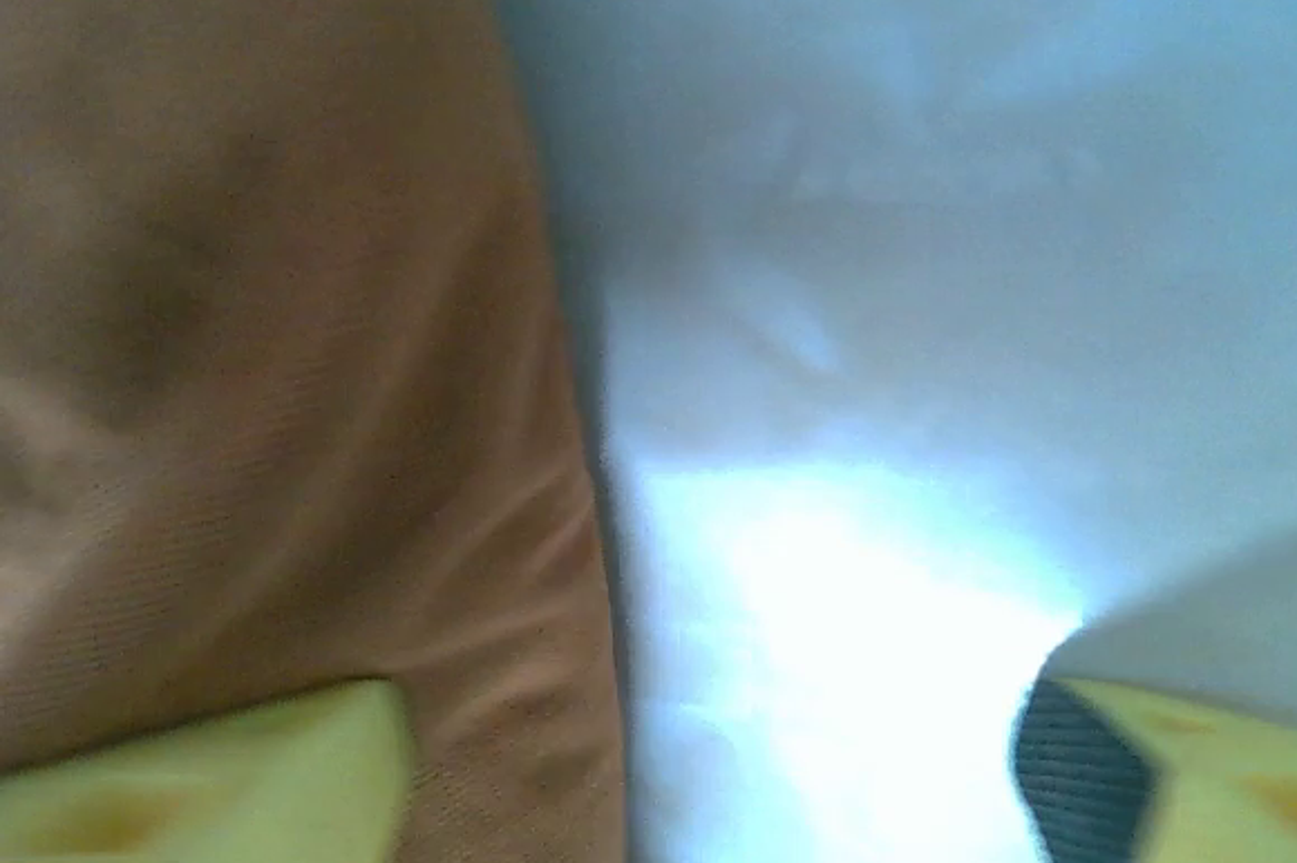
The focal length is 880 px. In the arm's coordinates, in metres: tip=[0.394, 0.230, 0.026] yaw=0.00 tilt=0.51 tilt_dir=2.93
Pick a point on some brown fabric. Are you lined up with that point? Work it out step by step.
Brown fabric: pixel (291, 446)
Going straight down, the gripper lands at: (780, 645)
Error right in the picture ≈ -0.031 m
Error up in the picture ≈ 0.034 m
Picture right, in the arm's axes = (cos(yaw), sin(yaw)) = (cos(0.00), sin(0.00)) = (1.000, 0.000)
Picture up, in the arm's axes = (-sin(yaw), cos(yaw)) = (0.000, 1.000)
Move = error right * picture right + error up * picture up = -0.031 * (1.000, 0.000) + 0.034 * (0.000, 1.000) = (-0.031, 0.034) m
New position = tip + move = (0.394, 0.230) + (-0.031, 0.034) = (0.363, 0.264) m
Length of the move = sqrt((-0.031)^2 + 0.034^2) = 0.046 m
Lined up (within 0.02 m)? 0.046 >= 0.02, so no
